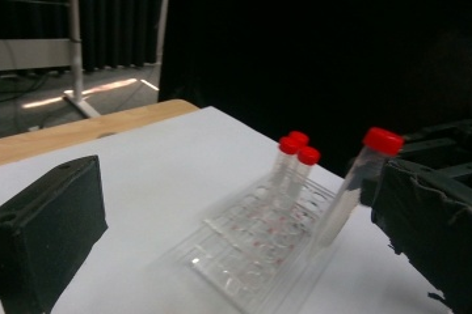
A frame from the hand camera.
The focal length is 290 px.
> Work out how far the red cap @ x=382, y=140 is from the camera's viewpoint. I need it in centimeters. Just the number.
18.0
> Give me the width of the red cap @ x=382, y=140, please. I need it in centimeters. Just the number.
1.4
